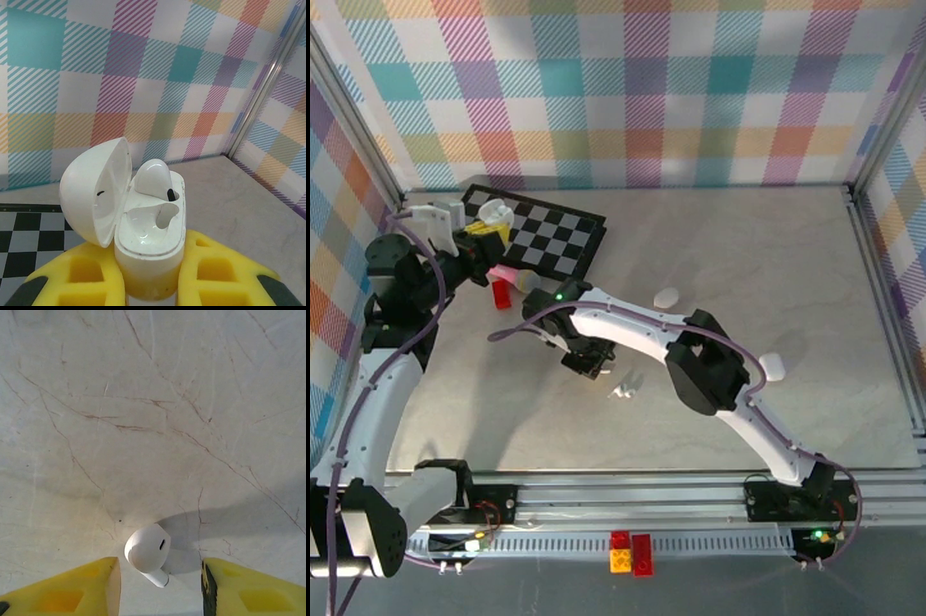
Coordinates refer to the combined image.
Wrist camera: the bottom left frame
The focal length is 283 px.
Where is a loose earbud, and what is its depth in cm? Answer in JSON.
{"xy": [147, 549], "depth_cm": 9.2}
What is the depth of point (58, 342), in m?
0.065
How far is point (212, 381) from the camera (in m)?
0.076
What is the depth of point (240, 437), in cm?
8.7
